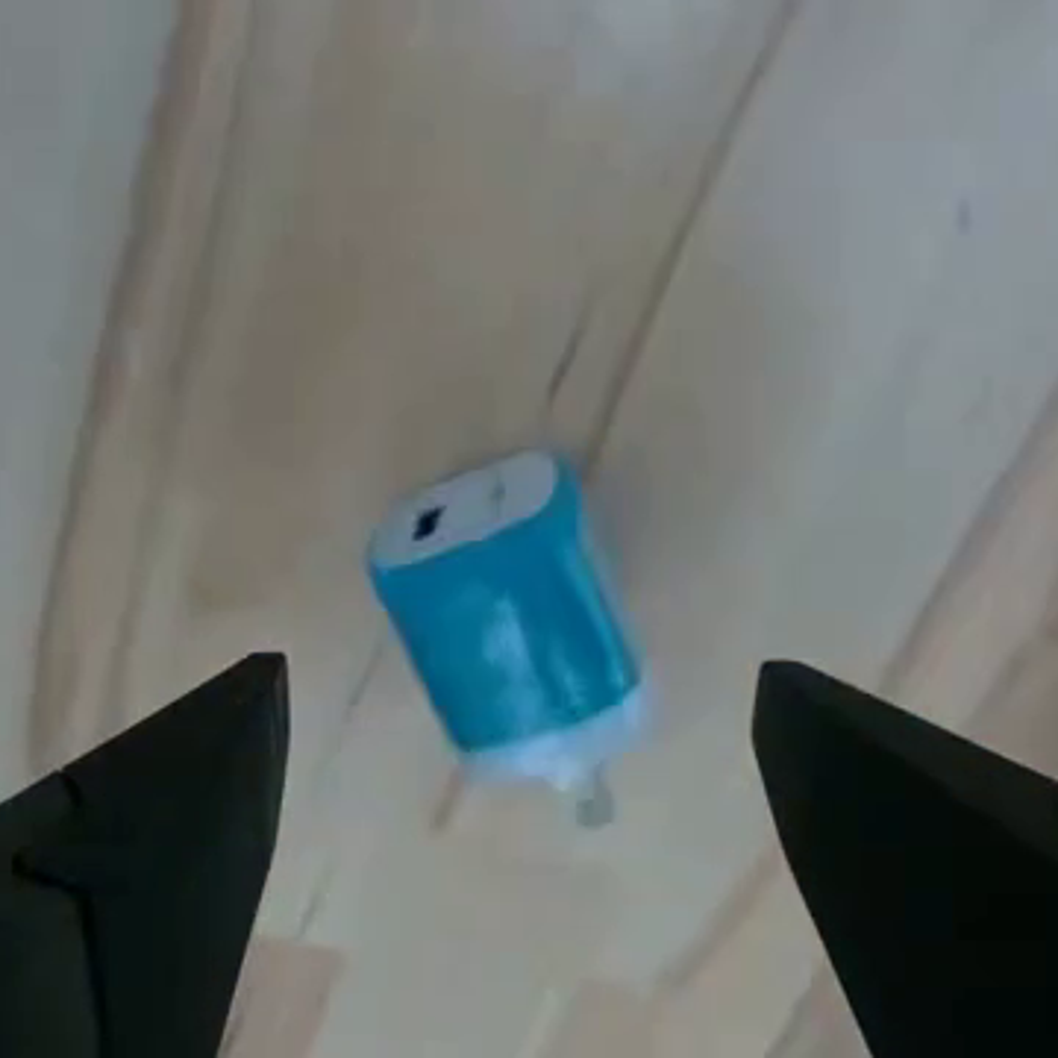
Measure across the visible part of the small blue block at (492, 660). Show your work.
Real span ≈ 2.8 cm
Edges: (423, 684), (620, 618)
Apparent span = √((620 - 423)² + (684 - 618)²) = 208 px
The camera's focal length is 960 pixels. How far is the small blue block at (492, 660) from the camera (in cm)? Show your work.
Depth = focal length · real span / apparent span = 960 · 2.8 / 208 = 12.9 cm
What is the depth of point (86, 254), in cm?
13.1
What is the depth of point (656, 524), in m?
0.148
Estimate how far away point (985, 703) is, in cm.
16.1
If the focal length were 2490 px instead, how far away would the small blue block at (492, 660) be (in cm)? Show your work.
Depth = focal length · real span / apparent span = 2490 · 2.8 / 208 = 33.5 cm
